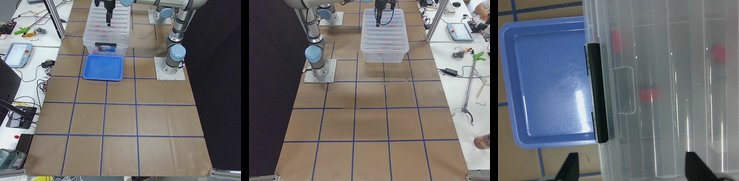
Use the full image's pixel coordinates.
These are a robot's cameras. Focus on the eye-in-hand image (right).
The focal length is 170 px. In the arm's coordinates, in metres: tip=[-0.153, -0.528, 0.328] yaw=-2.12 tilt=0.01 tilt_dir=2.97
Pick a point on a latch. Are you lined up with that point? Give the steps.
Latch: pixel (598, 94)
Where the gripper would land: (623, 98)
Error right in the image ~ -0.049 m
Error up in the image ~ 0.034 m
Image right, in the arm's axes = (cos(yaw), sin(yaw)) = (cos(-2.12), sin(-2.12)) = (-0.522, -0.853)
Image up, in the arm's axes = (-sin(yaw), cos(yaw)) = (0.853, -0.522)
Move = error right * image right + error up * image up = -0.049 * (-0.522, -0.853) + 0.034 * (0.853, -0.522) = (0.055, 0.024) m
New position = tip + move = (-0.153, -0.528) + (0.055, 0.024) = (-0.098, -0.504) m
Length of the move = sqrt(0.055**2 + 0.024**2) = 0.060 m
Lined up (within 0.02 m)? 0.060 >= 0.02, so no
